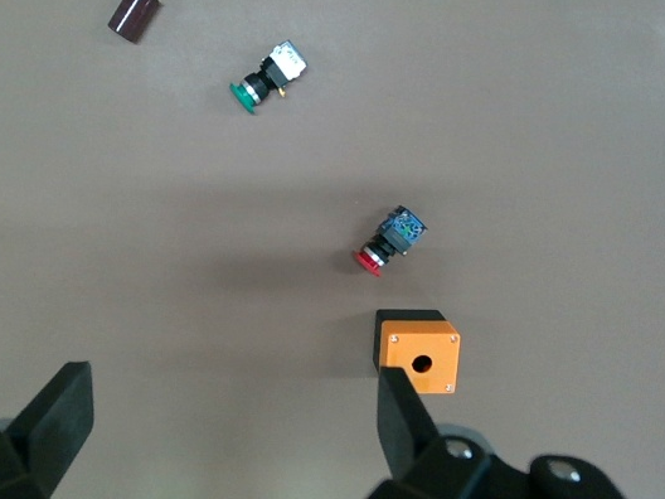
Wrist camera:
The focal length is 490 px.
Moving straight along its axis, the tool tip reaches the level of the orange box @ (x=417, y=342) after 341 millimeters.
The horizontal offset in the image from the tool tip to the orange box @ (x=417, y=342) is 170 millimeters right.
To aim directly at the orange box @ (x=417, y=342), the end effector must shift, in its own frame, down.
